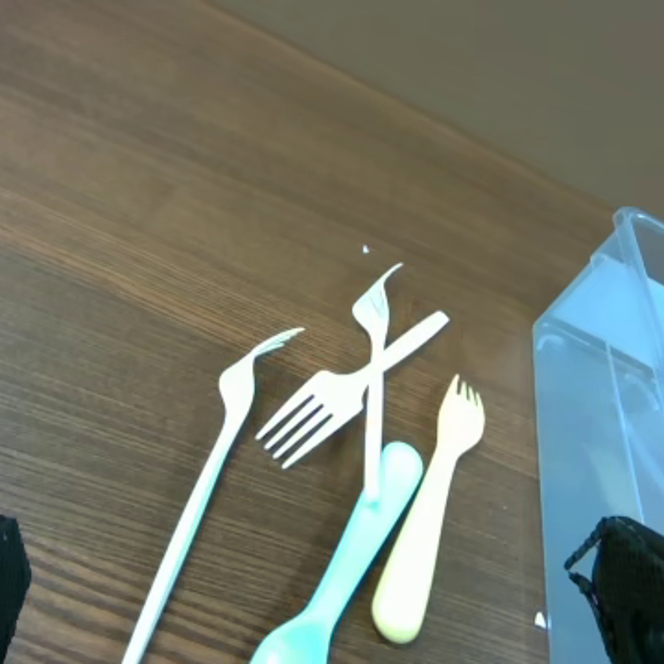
Relative to the jaws, the side-to-side position of the white forks at pixel (205, 482) is 1.7 in left.
Counting only the direction the gripper points, the white forks at pixel (205, 482) is ahead of the jaw tips by 4.7 in.
